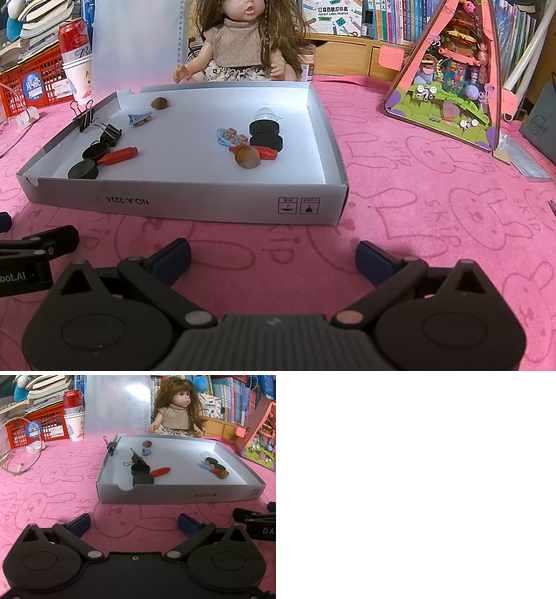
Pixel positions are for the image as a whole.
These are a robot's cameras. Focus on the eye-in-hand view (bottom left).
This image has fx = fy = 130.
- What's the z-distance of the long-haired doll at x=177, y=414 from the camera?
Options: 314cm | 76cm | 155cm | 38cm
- 38cm
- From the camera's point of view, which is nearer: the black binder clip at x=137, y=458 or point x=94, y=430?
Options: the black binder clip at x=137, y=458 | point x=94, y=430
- the black binder clip at x=137, y=458
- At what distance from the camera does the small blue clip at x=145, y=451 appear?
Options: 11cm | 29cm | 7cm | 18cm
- 29cm
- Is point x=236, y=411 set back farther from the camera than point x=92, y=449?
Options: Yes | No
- Yes
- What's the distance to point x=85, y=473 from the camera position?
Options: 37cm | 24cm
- 24cm
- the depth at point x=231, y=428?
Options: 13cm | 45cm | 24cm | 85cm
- 45cm
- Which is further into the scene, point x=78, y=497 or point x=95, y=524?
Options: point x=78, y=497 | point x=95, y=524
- point x=78, y=497
